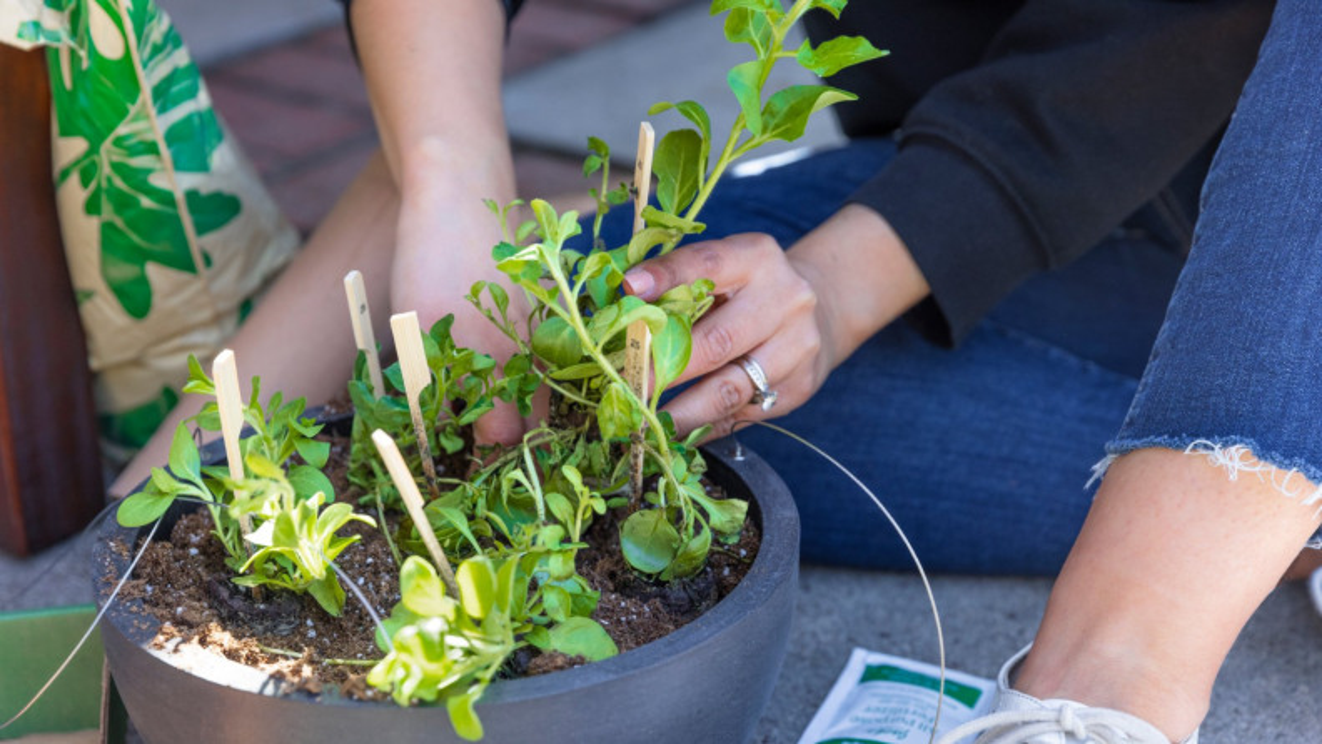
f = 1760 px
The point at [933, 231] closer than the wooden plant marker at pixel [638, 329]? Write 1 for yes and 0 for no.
0
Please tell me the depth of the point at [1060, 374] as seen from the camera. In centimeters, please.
roughly 116.3 cm
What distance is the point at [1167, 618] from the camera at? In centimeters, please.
roughly 80.7 cm
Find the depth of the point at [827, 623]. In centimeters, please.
roughly 109.2 cm
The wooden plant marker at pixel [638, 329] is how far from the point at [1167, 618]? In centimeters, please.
roughly 27.6 cm
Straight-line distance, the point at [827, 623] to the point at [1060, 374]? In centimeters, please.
roughly 23.4 cm
